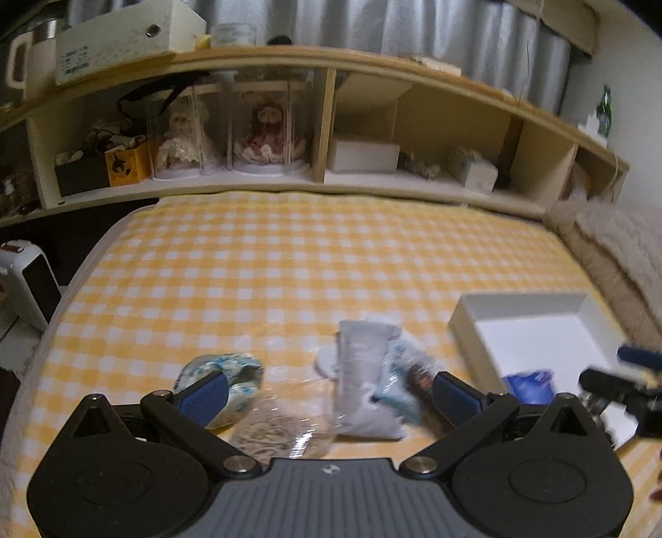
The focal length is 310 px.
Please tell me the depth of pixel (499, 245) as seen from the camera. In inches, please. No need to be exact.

23

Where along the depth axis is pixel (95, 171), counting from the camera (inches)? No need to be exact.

21

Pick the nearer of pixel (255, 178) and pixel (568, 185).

pixel (255, 178)

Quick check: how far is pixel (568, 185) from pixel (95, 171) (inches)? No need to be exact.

55

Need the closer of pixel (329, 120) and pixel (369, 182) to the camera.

pixel (329, 120)

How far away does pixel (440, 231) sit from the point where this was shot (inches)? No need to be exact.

23

